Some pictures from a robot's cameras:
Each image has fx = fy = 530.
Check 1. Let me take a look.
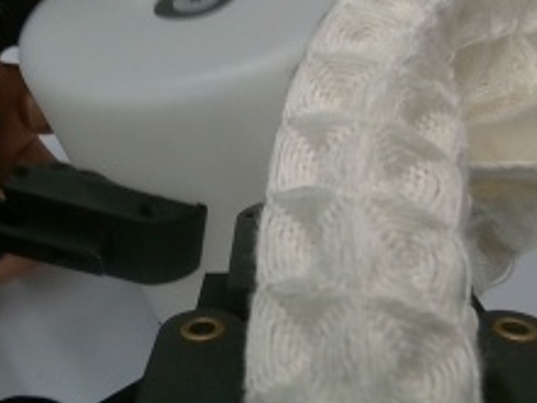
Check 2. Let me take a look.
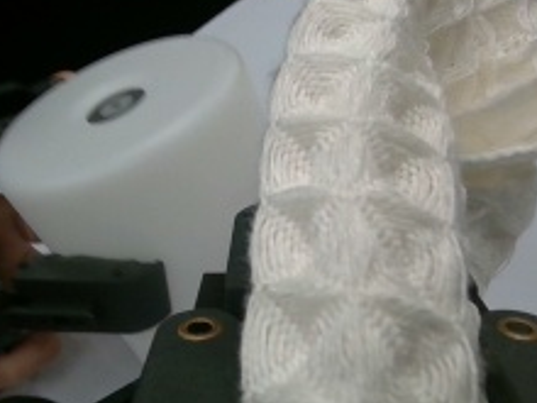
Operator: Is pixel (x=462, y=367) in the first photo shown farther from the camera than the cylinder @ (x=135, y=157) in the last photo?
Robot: No.
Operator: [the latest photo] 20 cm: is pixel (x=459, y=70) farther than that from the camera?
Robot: No.
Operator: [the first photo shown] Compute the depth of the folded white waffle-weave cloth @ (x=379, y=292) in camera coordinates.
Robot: 6.1 cm.
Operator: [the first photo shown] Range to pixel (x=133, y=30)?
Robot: 12.0 cm.
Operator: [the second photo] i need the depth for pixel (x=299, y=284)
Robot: 6.5 cm.
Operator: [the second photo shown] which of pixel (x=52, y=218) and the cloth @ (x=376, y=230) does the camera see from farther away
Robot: Pixel (x=52, y=218).
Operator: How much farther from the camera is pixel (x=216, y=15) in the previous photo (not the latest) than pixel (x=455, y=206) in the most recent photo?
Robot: 3.0 cm.
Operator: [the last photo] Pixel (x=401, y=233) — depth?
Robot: 6.8 cm.
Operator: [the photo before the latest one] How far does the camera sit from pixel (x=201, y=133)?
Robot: 10.8 cm.
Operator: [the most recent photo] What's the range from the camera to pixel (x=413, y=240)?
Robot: 6.8 cm.
